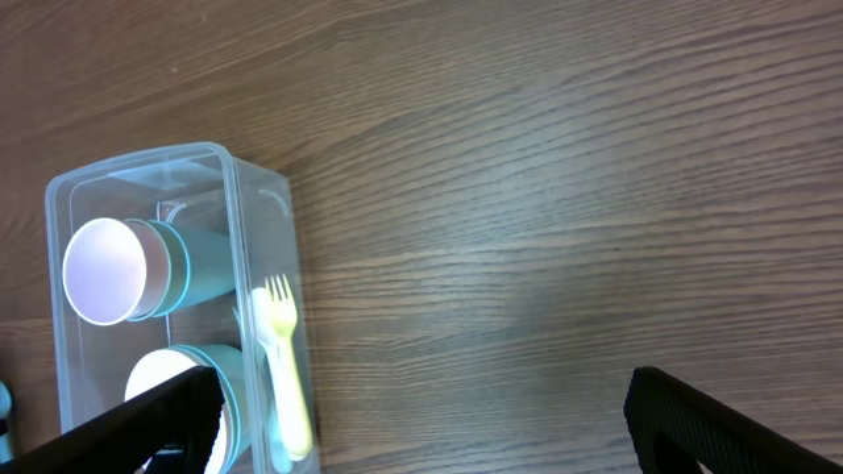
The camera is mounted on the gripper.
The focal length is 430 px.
> What is the distance between the camera and the cup at (115, 265)? Reply in plain English.
The depth is 296 millimeters.
> Looking at the cup at (115, 265), how wide is it? Reply in plain English.
Just about 80 millimeters.
